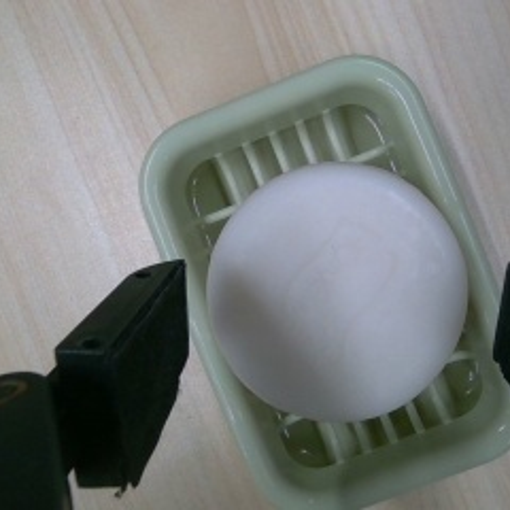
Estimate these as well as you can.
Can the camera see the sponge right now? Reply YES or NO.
NO
Looking at this photo, what's the depth of the round white soap near [336, 290]? A rough figure will do. It may not be in the frame, in which case answer 'not visible'.
about 11 cm
